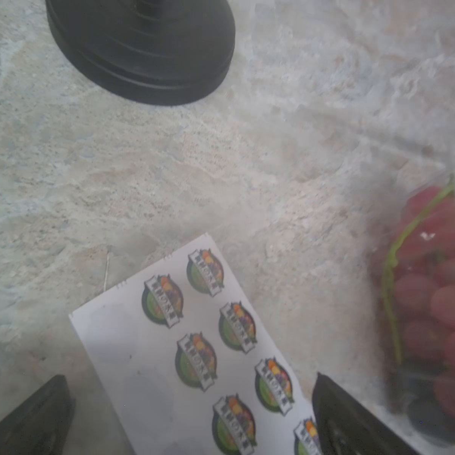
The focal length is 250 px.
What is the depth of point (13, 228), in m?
0.110
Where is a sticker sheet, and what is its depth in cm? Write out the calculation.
Pixel: (201, 383)
Opposite edges: (122, 425), (271, 339)
Size in pixels = √((271 - 122)² + (425 - 339)²) = 172 px
True size ≈ 7.3 cm
Depth = focal length × true size / size in pixels = 250 × 7.3 / 172 = 10.6 cm
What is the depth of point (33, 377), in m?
0.096
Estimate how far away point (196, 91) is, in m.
0.154
